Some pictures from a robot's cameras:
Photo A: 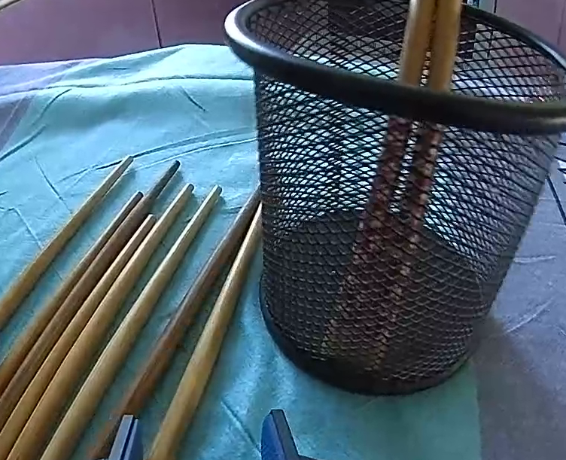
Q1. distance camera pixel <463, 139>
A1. 77 mm

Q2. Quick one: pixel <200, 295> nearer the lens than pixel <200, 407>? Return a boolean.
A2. false

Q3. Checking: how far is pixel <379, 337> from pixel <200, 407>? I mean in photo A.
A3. 54 mm

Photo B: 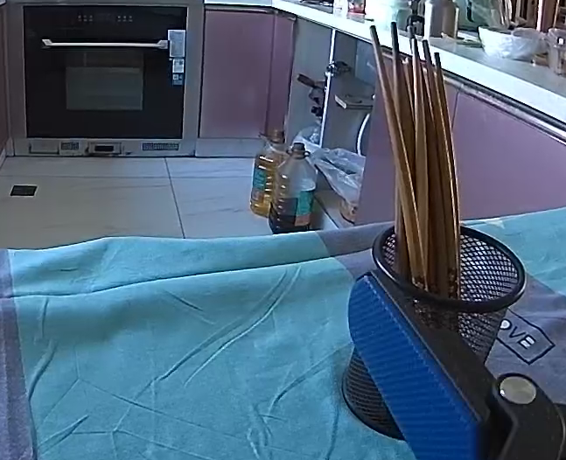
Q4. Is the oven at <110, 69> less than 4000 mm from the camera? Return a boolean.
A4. true

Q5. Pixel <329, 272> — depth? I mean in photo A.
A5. 110 mm

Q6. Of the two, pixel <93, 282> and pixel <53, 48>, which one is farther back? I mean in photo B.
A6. pixel <53, 48>

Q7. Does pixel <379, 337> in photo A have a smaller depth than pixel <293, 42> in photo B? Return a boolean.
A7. true

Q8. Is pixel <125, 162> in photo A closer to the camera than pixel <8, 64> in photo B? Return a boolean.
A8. true

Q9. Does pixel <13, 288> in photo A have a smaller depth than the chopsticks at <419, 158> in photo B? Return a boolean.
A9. true

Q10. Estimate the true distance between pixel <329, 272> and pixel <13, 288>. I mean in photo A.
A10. 115 mm

